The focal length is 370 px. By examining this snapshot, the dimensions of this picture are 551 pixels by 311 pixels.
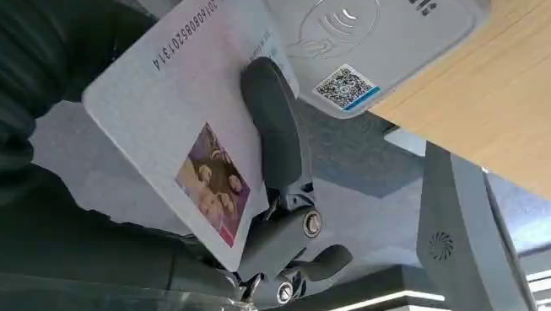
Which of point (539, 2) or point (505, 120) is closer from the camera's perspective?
point (539, 2)

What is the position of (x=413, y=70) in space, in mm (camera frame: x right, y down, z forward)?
(60, -37, 156)

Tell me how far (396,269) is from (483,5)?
3.187m

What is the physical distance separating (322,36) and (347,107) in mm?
44

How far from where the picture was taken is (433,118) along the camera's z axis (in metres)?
0.234

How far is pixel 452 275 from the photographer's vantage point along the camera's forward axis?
42.44 inches

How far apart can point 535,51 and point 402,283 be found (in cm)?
308.7

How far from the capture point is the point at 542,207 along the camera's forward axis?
216.1cm

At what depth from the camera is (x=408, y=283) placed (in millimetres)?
2940

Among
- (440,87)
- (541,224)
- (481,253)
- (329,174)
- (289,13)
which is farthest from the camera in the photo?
(541,224)

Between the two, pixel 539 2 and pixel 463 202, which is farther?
pixel 463 202

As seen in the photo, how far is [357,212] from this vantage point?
2.086 meters

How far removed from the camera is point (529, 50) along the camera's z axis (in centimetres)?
19.0

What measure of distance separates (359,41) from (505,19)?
0.281ft

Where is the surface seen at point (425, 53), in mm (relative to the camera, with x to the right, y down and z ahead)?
(62, -42, 149)

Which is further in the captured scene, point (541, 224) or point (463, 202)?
point (541, 224)

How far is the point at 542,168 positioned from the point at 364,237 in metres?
2.219

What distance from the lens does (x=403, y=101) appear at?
0.220 meters

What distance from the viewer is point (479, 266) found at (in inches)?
40.26

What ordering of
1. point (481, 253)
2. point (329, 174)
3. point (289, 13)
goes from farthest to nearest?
1. point (329, 174)
2. point (481, 253)
3. point (289, 13)

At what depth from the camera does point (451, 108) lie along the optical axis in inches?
8.91

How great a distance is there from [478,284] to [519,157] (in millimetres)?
900

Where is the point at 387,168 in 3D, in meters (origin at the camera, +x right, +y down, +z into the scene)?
(0.527, 0.064, 1.696)
